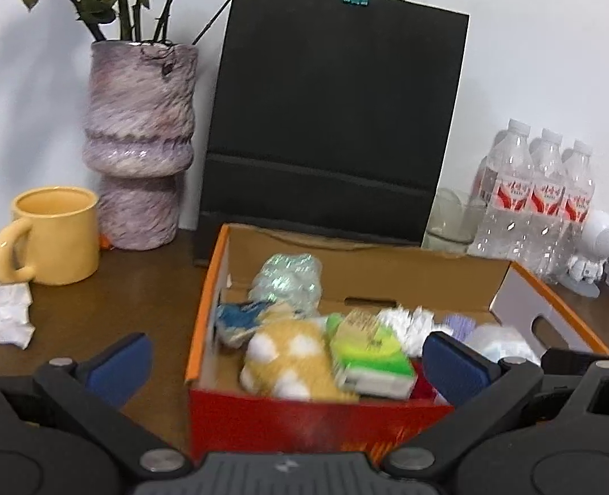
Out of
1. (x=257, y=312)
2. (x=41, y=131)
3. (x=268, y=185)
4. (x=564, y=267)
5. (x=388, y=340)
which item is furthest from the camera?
(x=564, y=267)

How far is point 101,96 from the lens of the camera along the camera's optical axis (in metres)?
0.40

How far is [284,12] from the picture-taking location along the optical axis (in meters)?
0.39

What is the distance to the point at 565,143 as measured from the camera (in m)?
0.56

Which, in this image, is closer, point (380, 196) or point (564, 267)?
point (380, 196)

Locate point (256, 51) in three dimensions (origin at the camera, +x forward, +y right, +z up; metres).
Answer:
(0.403, -0.048, 0.201)

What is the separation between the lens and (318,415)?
0.712 feet

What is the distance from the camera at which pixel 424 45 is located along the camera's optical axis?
40.0 centimetres

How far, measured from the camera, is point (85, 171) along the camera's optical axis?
551 millimetres

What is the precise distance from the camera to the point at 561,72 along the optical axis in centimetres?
51.6

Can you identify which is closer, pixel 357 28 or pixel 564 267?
pixel 357 28

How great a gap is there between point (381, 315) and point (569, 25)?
52.7cm

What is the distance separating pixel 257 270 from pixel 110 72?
0.26 m

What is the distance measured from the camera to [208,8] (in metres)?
0.47

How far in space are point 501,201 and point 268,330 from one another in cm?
40.1

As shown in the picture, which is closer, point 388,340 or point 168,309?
point 388,340

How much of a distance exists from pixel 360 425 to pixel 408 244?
292 mm

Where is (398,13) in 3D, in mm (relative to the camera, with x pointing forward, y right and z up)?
(393, 102, 245)

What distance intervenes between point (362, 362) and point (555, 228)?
1.538ft

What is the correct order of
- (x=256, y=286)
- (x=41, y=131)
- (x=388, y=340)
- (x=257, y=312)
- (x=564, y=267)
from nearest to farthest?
(x=388, y=340) < (x=257, y=312) < (x=256, y=286) < (x=41, y=131) < (x=564, y=267)

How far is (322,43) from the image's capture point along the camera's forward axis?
40.6 centimetres

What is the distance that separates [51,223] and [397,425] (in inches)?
13.51

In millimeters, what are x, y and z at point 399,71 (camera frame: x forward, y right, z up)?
(413, 101, 184)
